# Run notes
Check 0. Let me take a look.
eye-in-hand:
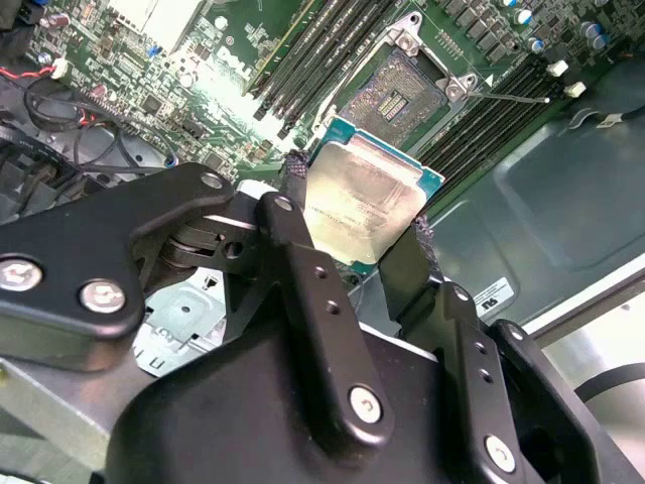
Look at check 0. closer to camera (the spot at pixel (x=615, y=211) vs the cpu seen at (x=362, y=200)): The cpu seen at (x=362, y=200)
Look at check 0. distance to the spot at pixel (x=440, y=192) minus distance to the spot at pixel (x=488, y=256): 2.3 in
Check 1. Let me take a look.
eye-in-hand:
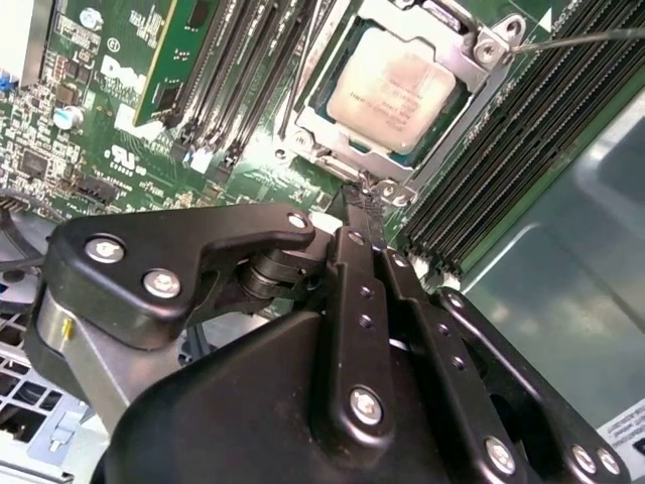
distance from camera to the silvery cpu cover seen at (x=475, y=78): 6.3 in
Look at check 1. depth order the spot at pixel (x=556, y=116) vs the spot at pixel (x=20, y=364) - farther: The spot at pixel (x=20, y=364)
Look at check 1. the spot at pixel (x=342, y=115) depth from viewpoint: 6.7 in
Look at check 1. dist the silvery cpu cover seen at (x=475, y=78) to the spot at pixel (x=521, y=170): 2.1 in
